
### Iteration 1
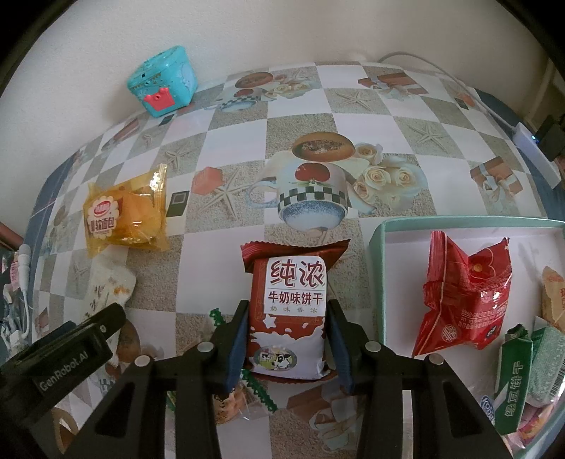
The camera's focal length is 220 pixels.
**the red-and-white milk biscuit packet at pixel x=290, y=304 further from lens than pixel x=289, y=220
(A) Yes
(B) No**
(B) No

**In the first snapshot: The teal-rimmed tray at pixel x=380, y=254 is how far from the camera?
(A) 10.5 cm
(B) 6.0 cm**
(A) 10.5 cm


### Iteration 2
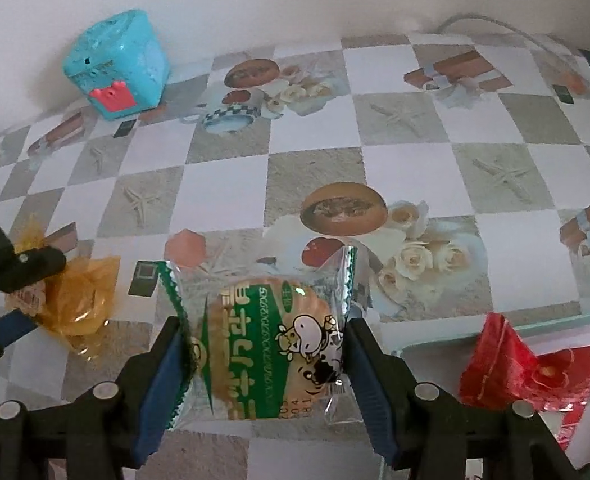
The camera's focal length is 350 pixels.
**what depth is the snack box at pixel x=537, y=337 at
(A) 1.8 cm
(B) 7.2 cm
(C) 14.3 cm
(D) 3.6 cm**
(C) 14.3 cm

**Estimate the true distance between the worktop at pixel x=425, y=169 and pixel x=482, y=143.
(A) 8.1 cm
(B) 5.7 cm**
(B) 5.7 cm

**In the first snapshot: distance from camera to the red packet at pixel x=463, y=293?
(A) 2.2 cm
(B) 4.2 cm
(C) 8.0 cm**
(C) 8.0 cm

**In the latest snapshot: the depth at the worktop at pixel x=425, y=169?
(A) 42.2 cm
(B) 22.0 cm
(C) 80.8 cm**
(B) 22.0 cm

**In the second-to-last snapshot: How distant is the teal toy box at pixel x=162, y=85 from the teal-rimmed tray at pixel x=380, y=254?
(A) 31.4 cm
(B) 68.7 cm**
(A) 31.4 cm

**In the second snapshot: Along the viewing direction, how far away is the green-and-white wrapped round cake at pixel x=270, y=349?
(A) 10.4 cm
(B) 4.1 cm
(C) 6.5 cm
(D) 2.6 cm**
(A) 10.4 cm

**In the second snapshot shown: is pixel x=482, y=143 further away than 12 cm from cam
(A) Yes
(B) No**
(A) Yes

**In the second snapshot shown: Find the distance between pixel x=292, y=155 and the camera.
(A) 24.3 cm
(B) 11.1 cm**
(A) 24.3 cm

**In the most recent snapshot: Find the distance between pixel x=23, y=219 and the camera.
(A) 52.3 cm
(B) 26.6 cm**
(B) 26.6 cm

